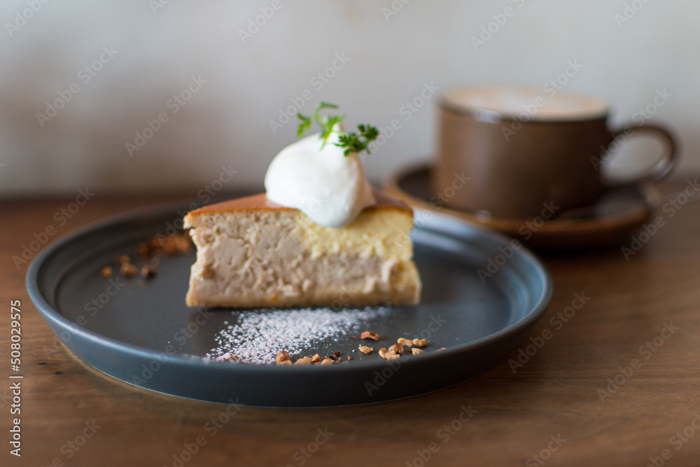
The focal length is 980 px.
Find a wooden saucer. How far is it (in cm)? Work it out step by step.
Pixel: (542, 230)
Edges: (386, 192), (640, 226)
Span in pixels = sqrt((640 - 386)**2 + (226 - 192)**2) = 256 px
Physical span ~ 12.6 cm
Depth = focal length * physical span / span in pixels = 980 * 12.6 / 256 = 48.2 cm
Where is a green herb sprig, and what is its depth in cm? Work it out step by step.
Pixel: (343, 136)
Edges: (297, 115), (371, 141)
Span in pixels = sqrt((371 - 297)**2 + (141 - 115)**2) = 78 px
Physical span ~ 3.5 cm
Depth = focal length * physical span / span in pixels = 980 * 3.5 / 78 = 44.0 cm
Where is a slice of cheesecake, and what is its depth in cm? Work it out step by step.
Pixel: (302, 255)
Edges: (197, 253), (411, 260)
Span in pixels = sqrt((411 - 197)**2 + (260 - 253)**2) = 214 px
Physical span ~ 9.5 cm
Depth = focal length * physical span / span in pixels = 980 * 9.5 / 214 = 43.5 cm
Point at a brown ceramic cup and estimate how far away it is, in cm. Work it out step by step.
Pixel: (529, 149)
Edges: (439, 151), (674, 149)
Span in pixels = sqrt((674 - 439)**2 + (151 - 149)**2) = 235 px
Physical span ~ 11.6 cm
Depth = focal length * physical span / span in pixels = 980 * 11.6 / 235 = 48.4 cm
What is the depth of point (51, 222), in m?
0.497
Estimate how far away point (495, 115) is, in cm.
47.3
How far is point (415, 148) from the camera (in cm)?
59.2
